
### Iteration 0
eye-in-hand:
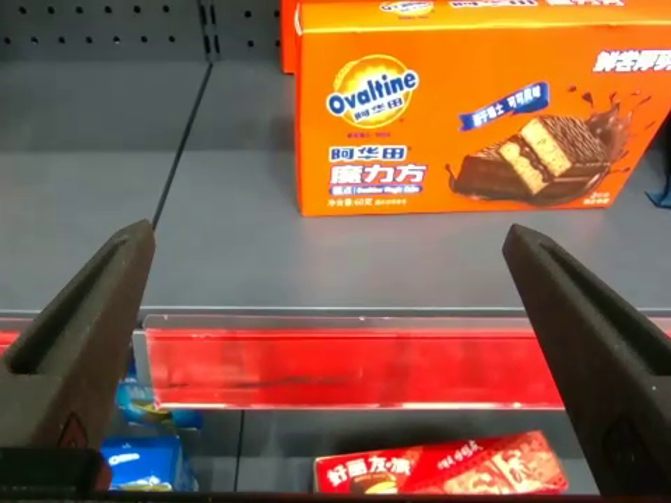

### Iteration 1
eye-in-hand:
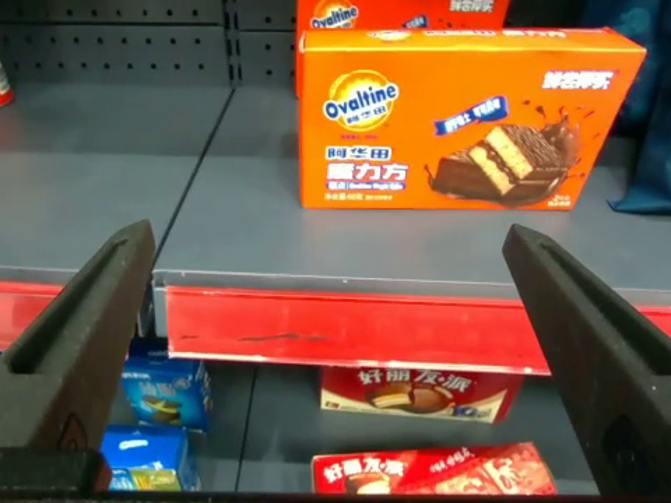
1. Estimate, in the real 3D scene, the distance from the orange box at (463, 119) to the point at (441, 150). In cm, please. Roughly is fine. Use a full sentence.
The orange box at (463, 119) and the point at (441, 150) are 2 centimeters apart.
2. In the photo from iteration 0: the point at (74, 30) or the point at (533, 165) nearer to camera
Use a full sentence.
Between the point at (74, 30) and the point at (533, 165), the one more in the foreground is the point at (533, 165).
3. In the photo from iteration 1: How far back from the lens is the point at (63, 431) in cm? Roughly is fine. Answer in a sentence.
The camera's distance to the point at (63, 431) comes out to 7 centimeters.
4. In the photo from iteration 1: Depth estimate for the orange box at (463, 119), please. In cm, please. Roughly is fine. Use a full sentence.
From the lens, the orange box at (463, 119) is about 28 centimeters away.
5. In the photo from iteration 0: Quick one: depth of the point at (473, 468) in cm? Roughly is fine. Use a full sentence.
From the lens, the point at (473, 468) is about 49 centimeters away.
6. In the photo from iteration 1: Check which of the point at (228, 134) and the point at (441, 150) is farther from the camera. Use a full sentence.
Of the point at (228, 134) and the point at (441, 150), the camera is farther from the point at (228, 134).
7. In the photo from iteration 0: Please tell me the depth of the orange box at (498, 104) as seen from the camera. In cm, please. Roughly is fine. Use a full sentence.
The image puts the orange box at (498, 104) at a depth of 23 centimeters.
